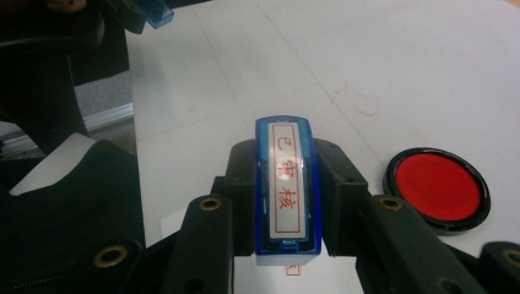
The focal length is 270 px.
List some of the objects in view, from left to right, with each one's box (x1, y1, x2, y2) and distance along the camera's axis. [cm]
- black chair: [0, 5, 104, 153]; 26.2 cm
- red ink pad: [384, 148, 491, 234]; 19.3 cm

